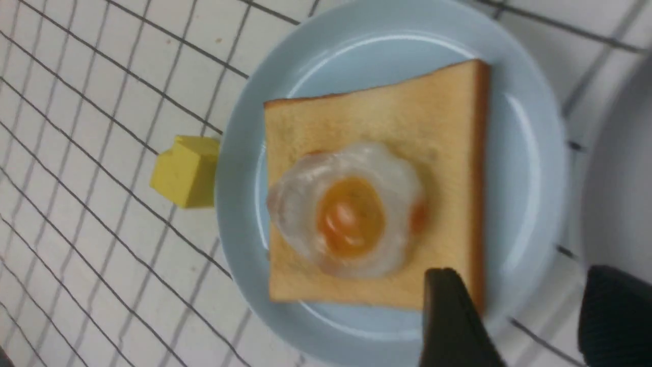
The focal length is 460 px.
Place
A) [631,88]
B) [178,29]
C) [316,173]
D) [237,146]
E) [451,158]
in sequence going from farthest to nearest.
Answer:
[178,29] > [237,146] > [316,173] > [451,158] > [631,88]

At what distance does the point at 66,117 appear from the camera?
0.403 metres

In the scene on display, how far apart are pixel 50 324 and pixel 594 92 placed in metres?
0.462

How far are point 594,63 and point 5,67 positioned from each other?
0.529 m

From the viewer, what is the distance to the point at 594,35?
0.601ft

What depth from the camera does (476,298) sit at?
19.8cm

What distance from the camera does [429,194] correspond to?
20.5cm

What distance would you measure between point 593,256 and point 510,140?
0.057 m

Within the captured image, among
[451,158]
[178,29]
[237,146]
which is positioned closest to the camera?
[451,158]

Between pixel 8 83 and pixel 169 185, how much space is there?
12.44 inches

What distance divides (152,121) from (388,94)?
0.664 feet

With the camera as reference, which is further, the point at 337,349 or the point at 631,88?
the point at 337,349

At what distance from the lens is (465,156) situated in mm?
196

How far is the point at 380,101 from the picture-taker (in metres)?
0.215

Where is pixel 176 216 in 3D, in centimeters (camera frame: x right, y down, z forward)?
(-11.3, 1.7, 32.7)

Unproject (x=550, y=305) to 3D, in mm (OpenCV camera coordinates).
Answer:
(92, 49, 200)

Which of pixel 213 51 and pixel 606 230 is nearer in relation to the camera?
pixel 606 230

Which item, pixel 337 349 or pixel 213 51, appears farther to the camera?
pixel 213 51

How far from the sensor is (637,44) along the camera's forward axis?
0.175m

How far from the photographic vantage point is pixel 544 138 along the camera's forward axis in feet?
0.609

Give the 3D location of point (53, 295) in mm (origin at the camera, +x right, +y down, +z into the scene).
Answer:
(-254, 94, 417)

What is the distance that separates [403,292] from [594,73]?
122 millimetres

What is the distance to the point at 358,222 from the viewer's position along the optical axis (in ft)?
0.714
